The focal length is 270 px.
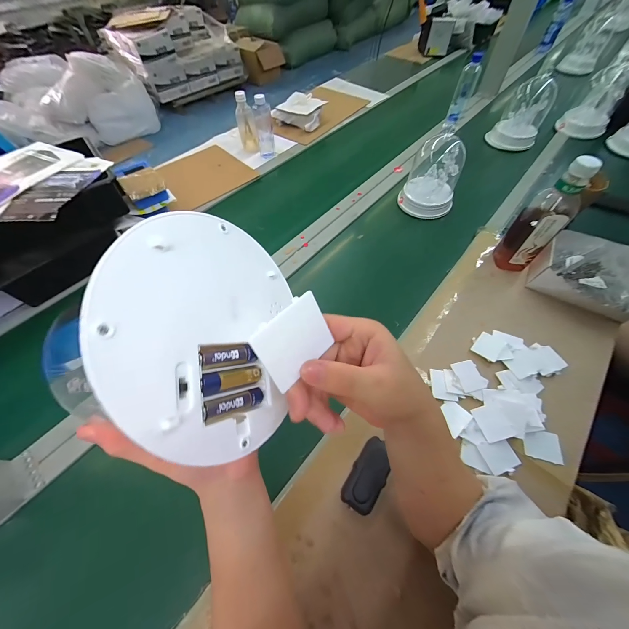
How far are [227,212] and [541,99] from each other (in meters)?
1.131

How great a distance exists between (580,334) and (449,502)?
20.40 inches

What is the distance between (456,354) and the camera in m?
0.525

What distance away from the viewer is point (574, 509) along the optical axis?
0.540m

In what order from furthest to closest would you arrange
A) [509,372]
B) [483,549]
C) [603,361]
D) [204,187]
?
[204,187] > [603,361] > [509,372] > [483,549]

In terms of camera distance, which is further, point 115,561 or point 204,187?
point 204,187

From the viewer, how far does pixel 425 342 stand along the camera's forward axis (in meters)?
0.540

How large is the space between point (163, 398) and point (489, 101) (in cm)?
171.8

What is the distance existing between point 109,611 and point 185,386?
2.462 ft

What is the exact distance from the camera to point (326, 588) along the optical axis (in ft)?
1.176

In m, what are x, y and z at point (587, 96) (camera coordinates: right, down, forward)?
(1.071, -0.857, 1.046)

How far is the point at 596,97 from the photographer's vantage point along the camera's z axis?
1.001 metres

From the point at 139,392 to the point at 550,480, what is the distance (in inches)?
22.40

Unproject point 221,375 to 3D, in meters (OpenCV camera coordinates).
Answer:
(-0.058, 0.038, 0.167)

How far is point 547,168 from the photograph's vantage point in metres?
0.930

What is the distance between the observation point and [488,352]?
524mm

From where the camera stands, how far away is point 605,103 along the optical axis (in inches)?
38.11

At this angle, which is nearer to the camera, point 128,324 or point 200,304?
point 128,324

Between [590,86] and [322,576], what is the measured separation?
5.769ft

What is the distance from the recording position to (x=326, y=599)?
352mm

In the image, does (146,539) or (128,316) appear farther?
(146,539)

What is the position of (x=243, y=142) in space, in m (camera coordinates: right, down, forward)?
(-0.266, -0.648, 1.006)

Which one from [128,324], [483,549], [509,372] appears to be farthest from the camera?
[509,372]
